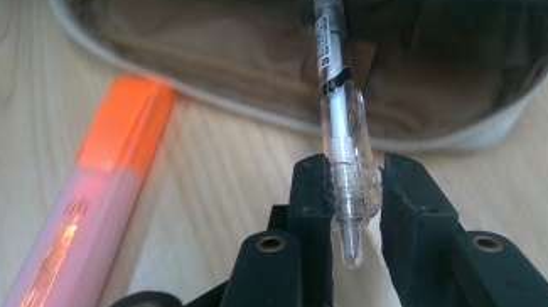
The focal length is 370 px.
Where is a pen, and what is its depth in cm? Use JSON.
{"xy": [343, 120], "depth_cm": 10.6}
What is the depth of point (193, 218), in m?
0.133
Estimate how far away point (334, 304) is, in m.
0.120
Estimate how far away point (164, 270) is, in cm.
12.5
